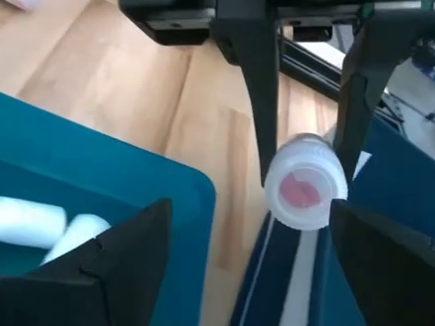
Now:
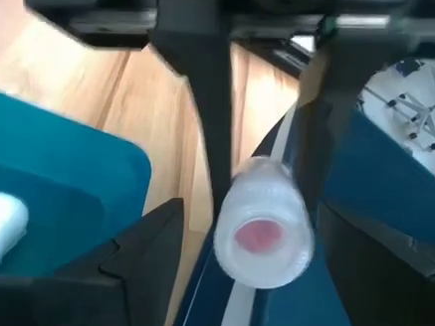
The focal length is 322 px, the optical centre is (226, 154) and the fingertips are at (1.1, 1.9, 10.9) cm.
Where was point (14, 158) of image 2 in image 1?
[98, 184]
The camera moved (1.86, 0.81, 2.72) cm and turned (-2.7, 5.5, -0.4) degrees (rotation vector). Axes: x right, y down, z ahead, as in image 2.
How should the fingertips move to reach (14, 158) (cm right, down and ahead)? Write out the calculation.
Same point in image 1: (98, 184)
Lens distortion: small
Corrected for the turn = (98, 184) rotated by (2.7, -5.5, 0.4) degrees = (61, 169)
Parallax in x = 61 − 14 = 47 px
Pixels from centre = 61 − 226 = -165 px
Depth = (focal length × move right − pixels from centre × move ahead) / parallax = (322 × 1.86 − (-165) × 2.72) / 47 = (598.92 − (-448.8)) / 47 = 1047.72 / 47 = 22.3 cm
Right of the camera ≈ -14.9 cm
Down from the camera ≈ 0.3 cm
Offset = (right, down, depth) − fingertips = (-14.9, 0.3, 22.3) − (1.1, 1.9, 10.9) = (-16.0, -1.6, 11.4) cm
Between the fingers? no
